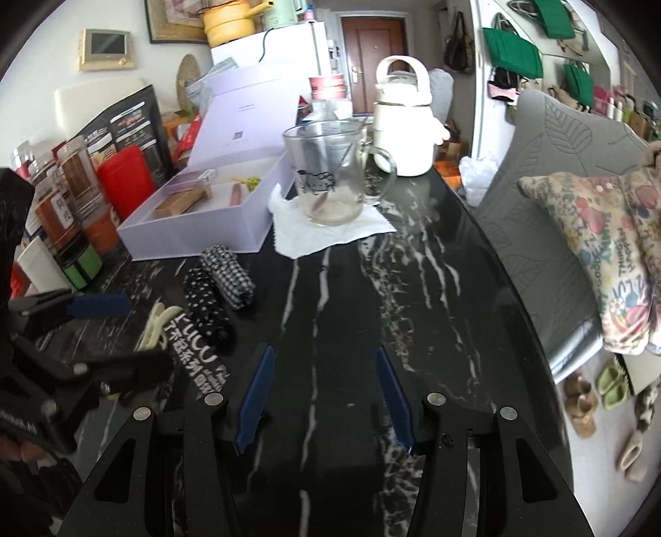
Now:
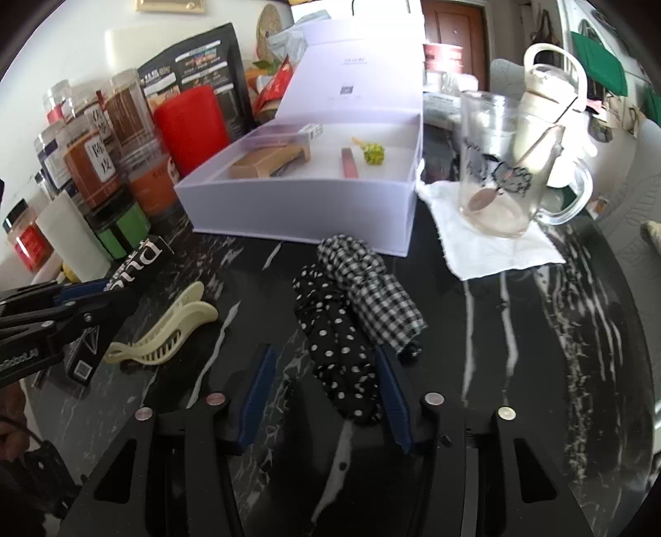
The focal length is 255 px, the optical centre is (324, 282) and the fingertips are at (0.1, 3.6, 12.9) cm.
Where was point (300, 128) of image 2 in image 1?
[201, 174]
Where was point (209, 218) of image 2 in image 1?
[141, 250]
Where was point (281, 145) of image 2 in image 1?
[188, 189]
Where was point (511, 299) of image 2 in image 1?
[330, 263]
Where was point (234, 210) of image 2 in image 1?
[156, 240]
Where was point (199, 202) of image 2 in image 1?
[134, 239]
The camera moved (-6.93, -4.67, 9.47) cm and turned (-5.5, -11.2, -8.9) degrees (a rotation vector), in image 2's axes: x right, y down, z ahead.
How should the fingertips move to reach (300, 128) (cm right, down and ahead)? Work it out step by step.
In image 1: (201, 174)
Lens distortion: too large to triangulate
Depth by eye ≈ 26.7 cm
Right of the camera ≈ -2.9 cm
Down from the camera ≈ -18.6 cm
From the fingertips = (right, down, depth) - fingertips = (-2.9, -18.6, 26.7) - (0.1, 3.6, 12.9) = (-3.0, -22.2, 13.8) cm
If I closed now, would that point be between the fingertips? no
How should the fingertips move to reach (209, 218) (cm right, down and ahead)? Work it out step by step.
In image 1: (141, 250)
Lens distortion: too large to triangulate
Depth by eye ≈ 22.7 cm
Right of the camera ≈ -11.4 cm
Down from the camera ≈ -6.2 cm
From the fingertips = (right, down, depth) - fingertips = (-11.4, -6.2, 22.7) - (0.1, 3.6, 12.9) = (-11.5, -9.8, 9.8) cm
If I closed now, would that point be between the fingertips? no
